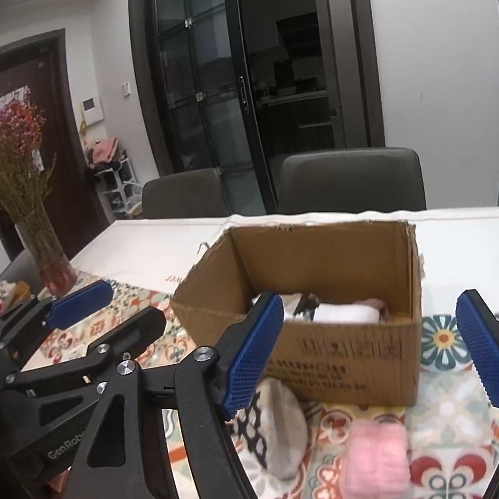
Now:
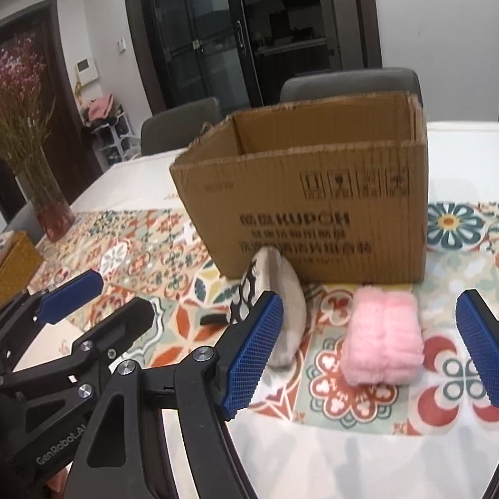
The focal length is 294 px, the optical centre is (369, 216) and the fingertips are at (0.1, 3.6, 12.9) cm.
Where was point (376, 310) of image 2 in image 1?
[369, 447]
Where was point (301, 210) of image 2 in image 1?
[299, 360]
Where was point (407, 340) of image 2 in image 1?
[396, 473]
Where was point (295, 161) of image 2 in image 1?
[291, 329]
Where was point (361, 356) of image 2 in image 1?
[355, 487]
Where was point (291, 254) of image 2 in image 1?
[292, 384]
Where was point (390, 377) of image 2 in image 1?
out of view
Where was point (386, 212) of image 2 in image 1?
[379, 368]
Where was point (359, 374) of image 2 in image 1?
[354, 498]
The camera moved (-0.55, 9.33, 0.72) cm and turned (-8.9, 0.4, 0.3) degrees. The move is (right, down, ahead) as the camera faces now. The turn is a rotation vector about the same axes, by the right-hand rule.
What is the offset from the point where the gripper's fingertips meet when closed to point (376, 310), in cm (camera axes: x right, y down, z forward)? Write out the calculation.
Same point in image 1: (369, 447)
Lens distortion: too large to triangulate
Estimated depth ≈ 21.3 cm
Right of the camera ≈ 0.5 cm
Down from the camera ≈ 7.1 cm
From the fingertips = (right, down, depth) - fingertips = (0.5, 7.1, 21.3) - (0.1, 3.6, 12.9) = (0.4, 3.5, 8.4) cm
Between the fingers? no
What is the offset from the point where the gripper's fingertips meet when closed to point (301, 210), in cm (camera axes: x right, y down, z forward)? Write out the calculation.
Same point in image 1: (299, 360)
Lens distortion: too large to triangulate
Estimated depth ≈ 23.7 cm
Right of the camera = (x - centre x) * depth / focal length = (301 - 369) * 23.7 / 294 = -5.5 cm
Down from the camera = (y - centre y) * depth / focal length = (210 - 216) * 23.7 / 294 = -0.5 cm
From the fingertips = (right, down, depth) - fingertips = (-5.5, -0.5, 23.7) - (0.1, 3.6, 12.9) = (-5.6, -4.1, 10.8) cm
Between the fingers? no
